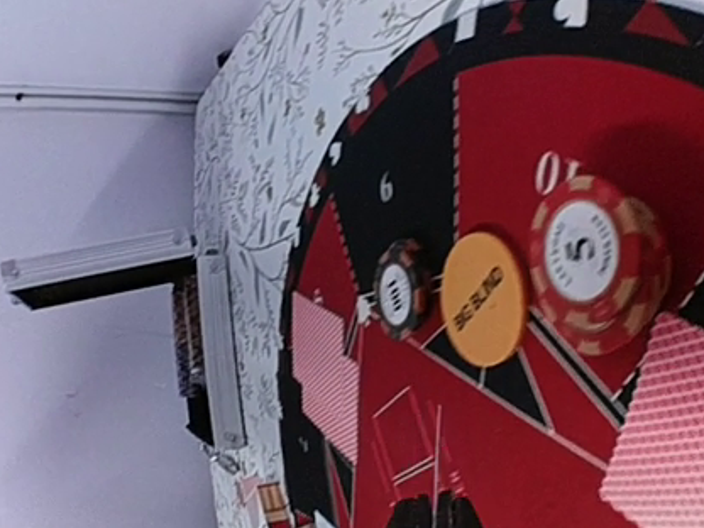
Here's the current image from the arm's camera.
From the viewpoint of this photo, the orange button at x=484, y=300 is 20.2 centimetres away.
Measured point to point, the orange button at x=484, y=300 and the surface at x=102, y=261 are 46.3 centimetres apart.
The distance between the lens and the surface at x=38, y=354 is 77.2 centimetres.
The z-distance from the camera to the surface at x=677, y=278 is 13.2 centimetres.
